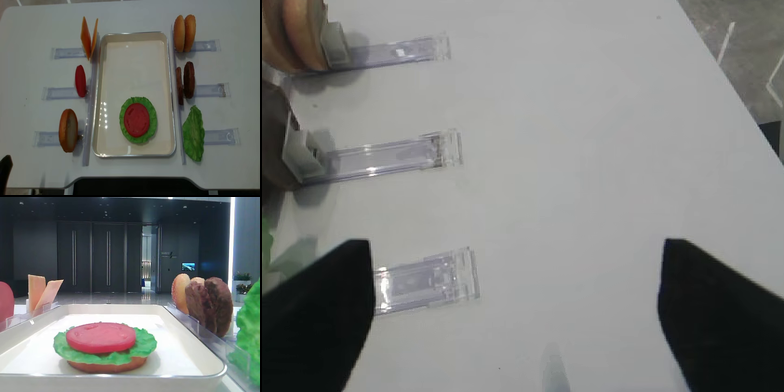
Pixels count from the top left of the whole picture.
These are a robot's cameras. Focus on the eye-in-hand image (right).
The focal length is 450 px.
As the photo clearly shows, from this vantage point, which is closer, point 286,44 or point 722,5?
point 286,44

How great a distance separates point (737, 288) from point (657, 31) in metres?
0.461

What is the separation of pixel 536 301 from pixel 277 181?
21.8 cm

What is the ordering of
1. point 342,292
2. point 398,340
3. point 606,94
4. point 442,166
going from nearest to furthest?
point 342,292
point 398,340
point 442,166
point 606,94

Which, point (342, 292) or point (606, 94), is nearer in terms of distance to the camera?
point (342, 292)

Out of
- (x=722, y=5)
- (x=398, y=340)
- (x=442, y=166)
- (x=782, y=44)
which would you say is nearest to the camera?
(x=398, y=340)

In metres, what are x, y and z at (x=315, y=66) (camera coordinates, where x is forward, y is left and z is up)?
(0.439, 0.203, 0.126)

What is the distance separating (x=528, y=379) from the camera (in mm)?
302

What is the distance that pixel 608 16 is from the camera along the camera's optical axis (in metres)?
0.514

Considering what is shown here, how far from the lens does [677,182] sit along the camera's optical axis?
0.385 meters

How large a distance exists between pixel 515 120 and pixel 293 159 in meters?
0.196

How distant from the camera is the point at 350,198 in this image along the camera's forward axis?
1.266 feet

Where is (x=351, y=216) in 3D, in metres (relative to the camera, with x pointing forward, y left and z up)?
(0.376, 0.142, -0.017)

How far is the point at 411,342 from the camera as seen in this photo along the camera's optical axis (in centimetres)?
31.7

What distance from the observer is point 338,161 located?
40.9 centimetres

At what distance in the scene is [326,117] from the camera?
441 mm

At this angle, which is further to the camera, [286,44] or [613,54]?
[613,54]

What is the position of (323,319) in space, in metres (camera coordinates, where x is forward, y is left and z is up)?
(0.094, 0.041, -0.025)

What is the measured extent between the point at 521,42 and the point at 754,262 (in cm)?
31.7

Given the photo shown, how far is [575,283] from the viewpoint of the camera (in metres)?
0.338

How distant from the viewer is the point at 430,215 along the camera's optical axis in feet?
1.228

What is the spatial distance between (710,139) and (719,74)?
0.087 m

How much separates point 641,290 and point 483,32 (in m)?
0.333
